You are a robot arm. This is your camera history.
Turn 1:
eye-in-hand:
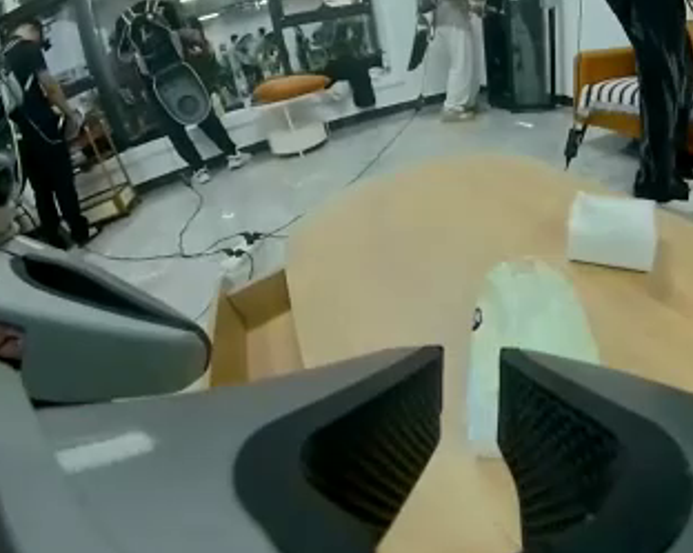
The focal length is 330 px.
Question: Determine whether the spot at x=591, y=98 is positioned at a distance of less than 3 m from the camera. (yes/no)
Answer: Yes

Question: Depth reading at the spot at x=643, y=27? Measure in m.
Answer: 0.483

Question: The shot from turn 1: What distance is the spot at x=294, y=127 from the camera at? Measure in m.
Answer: 2.367

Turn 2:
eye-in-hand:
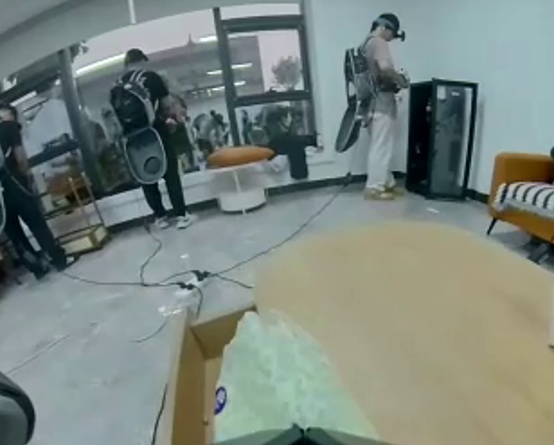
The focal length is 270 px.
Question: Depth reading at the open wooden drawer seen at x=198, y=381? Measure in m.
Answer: 0.370

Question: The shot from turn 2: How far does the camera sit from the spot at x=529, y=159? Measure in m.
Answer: 1.222

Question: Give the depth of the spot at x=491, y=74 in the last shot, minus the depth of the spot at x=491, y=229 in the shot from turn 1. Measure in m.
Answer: 1.286

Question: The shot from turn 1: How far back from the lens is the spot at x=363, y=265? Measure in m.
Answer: 0.446

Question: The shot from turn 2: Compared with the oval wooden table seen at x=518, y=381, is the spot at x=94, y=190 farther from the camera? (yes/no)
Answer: Yes

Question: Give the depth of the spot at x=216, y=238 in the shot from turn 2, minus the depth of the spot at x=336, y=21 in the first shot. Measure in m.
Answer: -0.500

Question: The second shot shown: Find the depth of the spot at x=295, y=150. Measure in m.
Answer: 2.849

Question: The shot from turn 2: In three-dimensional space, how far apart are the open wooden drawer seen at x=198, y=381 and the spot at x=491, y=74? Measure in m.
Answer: 2.605

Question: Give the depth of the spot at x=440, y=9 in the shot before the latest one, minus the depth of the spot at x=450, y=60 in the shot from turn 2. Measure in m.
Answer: -0.402

